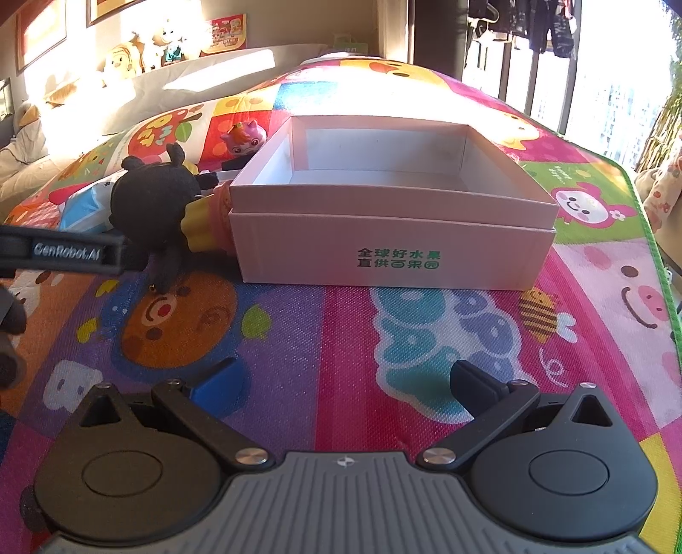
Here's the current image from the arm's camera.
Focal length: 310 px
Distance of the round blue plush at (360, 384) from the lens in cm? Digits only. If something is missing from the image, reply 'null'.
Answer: null
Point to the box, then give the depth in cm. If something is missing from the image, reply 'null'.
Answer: (299, 252), 18.0 centimetres
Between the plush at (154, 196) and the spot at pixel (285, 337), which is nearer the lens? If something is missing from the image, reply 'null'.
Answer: spot at pixel (285, 337)
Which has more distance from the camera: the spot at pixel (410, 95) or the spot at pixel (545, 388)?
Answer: spot at pixel (410, 95)
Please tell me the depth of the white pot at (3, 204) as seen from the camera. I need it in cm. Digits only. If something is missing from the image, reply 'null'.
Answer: null
